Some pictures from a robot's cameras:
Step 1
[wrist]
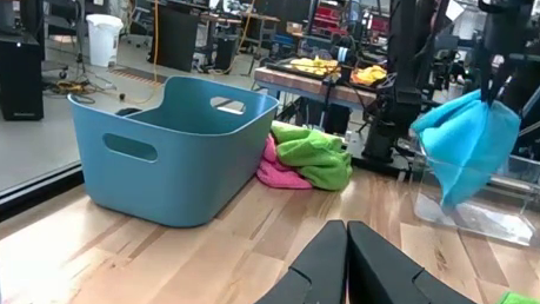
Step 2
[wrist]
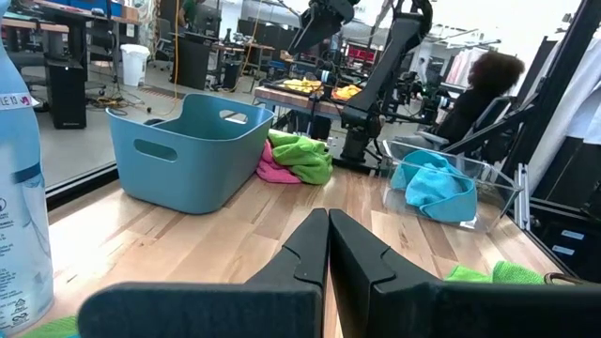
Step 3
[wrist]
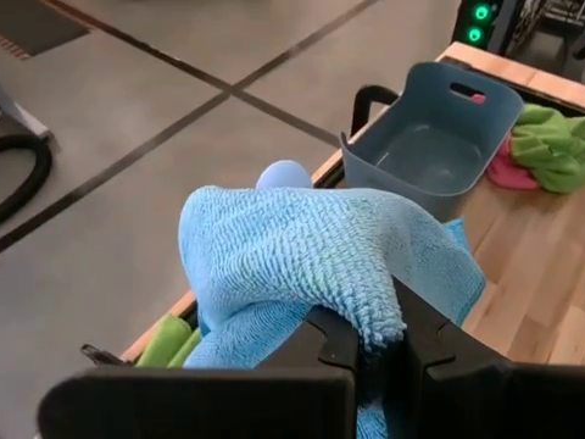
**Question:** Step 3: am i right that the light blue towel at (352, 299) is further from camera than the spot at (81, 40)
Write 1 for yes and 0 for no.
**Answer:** 0

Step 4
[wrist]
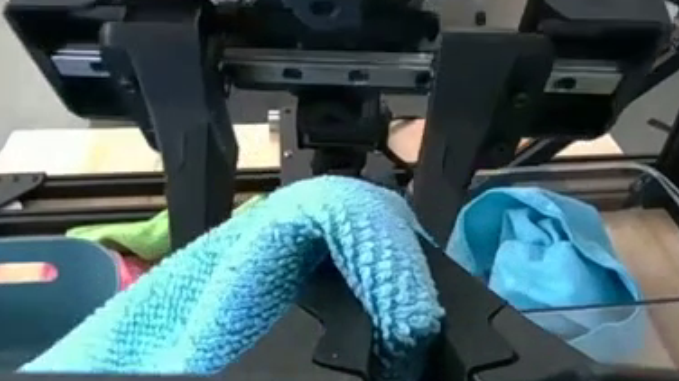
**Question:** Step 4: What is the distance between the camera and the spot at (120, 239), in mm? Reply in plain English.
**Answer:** Maybe 530 millimetres.

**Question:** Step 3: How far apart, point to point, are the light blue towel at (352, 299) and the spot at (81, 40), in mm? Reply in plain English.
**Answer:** Just about 3248 millimetres.

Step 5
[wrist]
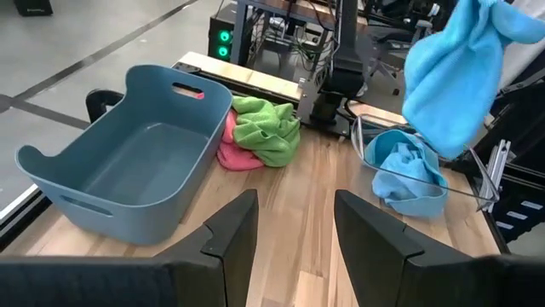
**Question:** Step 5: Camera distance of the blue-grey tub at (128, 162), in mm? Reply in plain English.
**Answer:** I'd say 462 millimetres.

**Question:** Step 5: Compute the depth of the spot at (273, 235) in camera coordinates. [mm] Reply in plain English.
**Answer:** I'd say 429 millimetres.

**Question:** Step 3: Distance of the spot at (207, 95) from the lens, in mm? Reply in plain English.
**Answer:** 2313 millimetres, roughly.

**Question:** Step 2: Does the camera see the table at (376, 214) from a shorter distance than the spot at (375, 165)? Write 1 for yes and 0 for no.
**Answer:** 1

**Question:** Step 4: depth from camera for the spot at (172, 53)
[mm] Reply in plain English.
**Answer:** About 152 millimetres.

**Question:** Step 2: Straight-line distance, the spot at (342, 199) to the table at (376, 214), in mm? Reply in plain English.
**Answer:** ~70 millimetres

